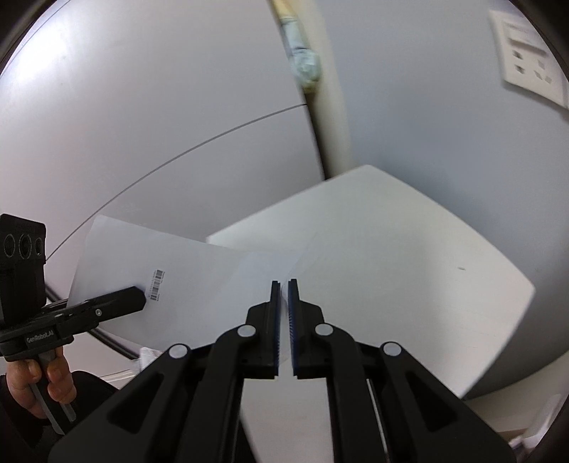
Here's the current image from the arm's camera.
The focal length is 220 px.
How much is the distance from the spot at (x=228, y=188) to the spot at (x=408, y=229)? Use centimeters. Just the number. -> 35.2
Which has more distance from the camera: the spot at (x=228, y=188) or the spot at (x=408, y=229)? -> spot at (x=228, y=188)
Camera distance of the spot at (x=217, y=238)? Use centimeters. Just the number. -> 35.9
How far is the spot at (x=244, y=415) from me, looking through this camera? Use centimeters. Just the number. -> 15.9
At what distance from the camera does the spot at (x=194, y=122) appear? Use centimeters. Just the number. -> 34.8
